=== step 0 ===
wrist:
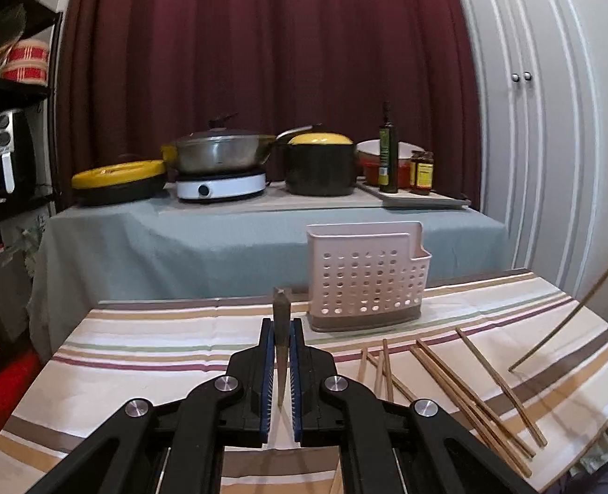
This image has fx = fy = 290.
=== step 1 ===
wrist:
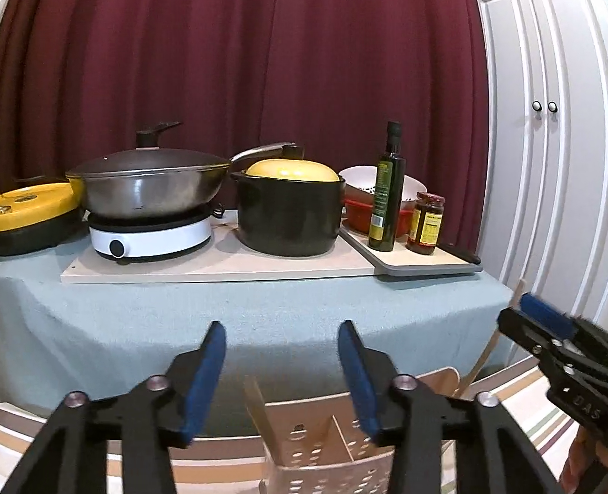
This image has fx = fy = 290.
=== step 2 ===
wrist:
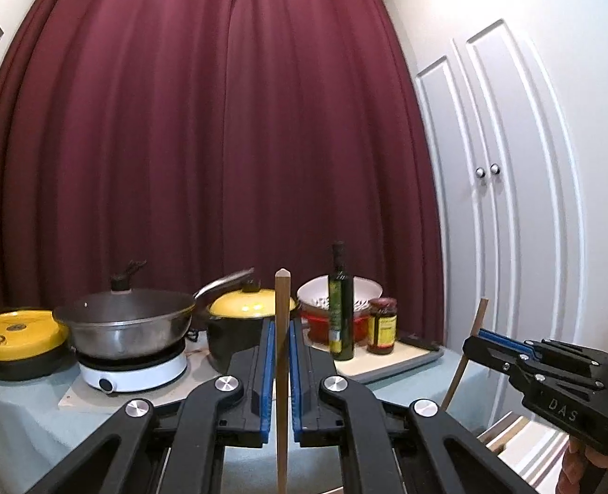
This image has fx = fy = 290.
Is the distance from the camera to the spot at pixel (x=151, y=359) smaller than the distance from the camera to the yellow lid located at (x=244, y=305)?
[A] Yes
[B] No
[A]
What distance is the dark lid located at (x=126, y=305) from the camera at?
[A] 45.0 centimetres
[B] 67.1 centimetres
[A]
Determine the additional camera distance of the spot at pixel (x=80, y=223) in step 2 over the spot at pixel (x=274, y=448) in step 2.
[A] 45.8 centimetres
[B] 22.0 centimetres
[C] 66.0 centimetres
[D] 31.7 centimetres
[D]
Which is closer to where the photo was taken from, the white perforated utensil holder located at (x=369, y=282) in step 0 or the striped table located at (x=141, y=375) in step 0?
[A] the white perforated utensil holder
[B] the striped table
[B]
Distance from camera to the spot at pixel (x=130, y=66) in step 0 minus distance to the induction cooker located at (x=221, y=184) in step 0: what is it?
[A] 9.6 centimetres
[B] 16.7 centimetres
[B]
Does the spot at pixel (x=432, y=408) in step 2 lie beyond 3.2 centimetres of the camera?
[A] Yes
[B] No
[A]
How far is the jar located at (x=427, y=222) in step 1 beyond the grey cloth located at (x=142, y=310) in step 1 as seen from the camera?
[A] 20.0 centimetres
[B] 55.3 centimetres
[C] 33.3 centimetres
[A]
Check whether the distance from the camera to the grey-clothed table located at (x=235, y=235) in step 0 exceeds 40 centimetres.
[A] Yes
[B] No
[A]
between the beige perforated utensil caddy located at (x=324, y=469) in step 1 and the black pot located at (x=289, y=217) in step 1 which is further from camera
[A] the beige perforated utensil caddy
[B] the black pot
[B]
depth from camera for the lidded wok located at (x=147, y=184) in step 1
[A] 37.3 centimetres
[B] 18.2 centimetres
[A]
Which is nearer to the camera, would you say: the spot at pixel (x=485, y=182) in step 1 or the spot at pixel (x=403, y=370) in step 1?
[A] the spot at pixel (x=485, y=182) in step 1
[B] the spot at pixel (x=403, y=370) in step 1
[B]
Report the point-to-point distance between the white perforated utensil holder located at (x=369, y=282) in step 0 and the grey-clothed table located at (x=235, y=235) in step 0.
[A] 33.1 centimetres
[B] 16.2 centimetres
[A]
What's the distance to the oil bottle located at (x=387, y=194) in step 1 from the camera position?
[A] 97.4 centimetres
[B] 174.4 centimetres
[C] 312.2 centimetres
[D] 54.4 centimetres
[D]
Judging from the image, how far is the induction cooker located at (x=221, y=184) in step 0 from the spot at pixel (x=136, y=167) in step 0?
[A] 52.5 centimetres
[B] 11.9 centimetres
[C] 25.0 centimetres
[C]
